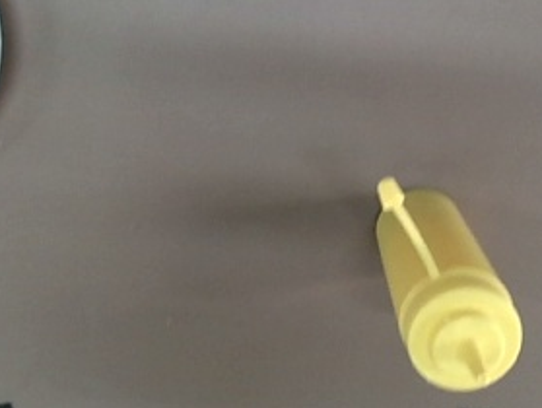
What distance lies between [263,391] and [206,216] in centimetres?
15.3

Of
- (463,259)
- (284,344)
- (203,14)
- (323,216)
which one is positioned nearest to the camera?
(463,259)

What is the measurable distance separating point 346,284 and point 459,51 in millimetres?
191

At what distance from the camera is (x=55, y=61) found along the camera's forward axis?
521 millimetres

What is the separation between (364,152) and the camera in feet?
1.760

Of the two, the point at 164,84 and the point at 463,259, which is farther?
the point at 164,84

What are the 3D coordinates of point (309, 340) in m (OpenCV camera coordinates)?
(0.030, 0.105, 0.589)

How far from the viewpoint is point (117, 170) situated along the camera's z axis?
54.6 cm

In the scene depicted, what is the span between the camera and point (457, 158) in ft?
1.758

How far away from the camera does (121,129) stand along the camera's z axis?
536 millimetres

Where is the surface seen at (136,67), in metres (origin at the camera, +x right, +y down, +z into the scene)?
(-0.093, -0.096, 0.521)

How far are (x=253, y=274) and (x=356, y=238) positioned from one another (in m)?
0.082

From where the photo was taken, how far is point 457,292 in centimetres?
39.5

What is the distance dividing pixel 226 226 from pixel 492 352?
22.9 cm

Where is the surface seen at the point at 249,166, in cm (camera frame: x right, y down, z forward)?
(-1.5, -2.8, 54.2)

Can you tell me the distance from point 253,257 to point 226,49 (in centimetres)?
15.6

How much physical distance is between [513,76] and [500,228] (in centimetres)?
11.3

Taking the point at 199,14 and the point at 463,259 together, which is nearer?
the point at 463,259

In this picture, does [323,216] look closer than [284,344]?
Yes

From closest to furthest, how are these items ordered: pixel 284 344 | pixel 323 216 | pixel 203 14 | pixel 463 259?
pixel 463 259, pixel 203 14, pixel 323 216, pixel 284 344

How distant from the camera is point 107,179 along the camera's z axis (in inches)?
21.62

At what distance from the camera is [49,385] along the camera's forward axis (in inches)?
23.98

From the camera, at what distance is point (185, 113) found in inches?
20.88
